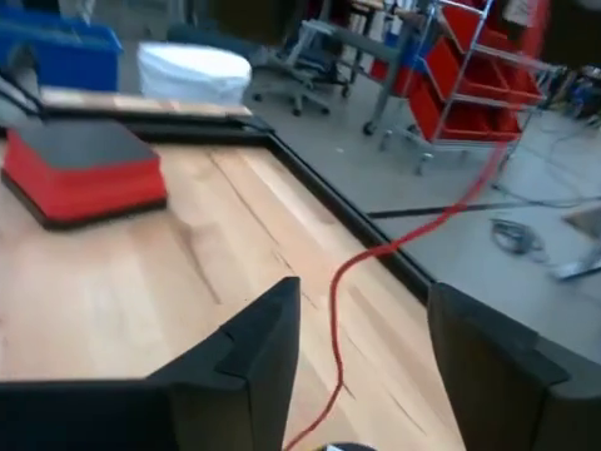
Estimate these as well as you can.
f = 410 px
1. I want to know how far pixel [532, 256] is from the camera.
2.21m.
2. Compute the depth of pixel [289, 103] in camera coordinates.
The depth is 3.69m.
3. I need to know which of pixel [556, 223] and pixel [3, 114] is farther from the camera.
That would be pixel [556, 223].
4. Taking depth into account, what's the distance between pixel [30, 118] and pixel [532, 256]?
Around 2.40m.
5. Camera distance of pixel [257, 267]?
The depth is 0.37m.
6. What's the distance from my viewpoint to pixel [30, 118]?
Approximately 0.47m.
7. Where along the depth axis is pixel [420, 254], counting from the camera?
1.95m from the camera.
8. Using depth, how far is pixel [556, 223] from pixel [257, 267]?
It comes to 2.98m.
